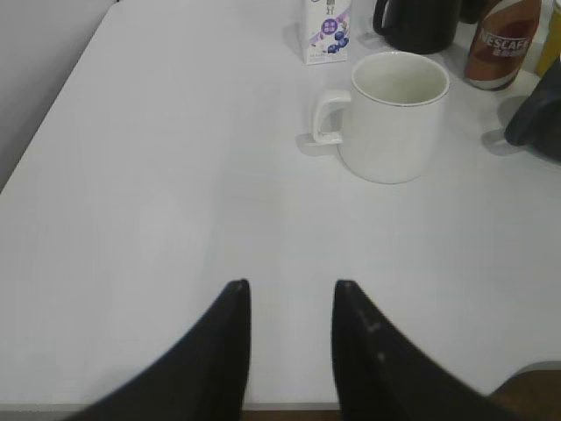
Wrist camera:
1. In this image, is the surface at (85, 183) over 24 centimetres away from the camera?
yep
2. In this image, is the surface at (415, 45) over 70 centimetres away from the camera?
nope
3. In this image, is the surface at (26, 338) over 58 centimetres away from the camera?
nope
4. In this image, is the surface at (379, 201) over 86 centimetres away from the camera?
nope
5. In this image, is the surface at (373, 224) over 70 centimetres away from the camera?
nope
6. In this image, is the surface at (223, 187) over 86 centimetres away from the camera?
nope
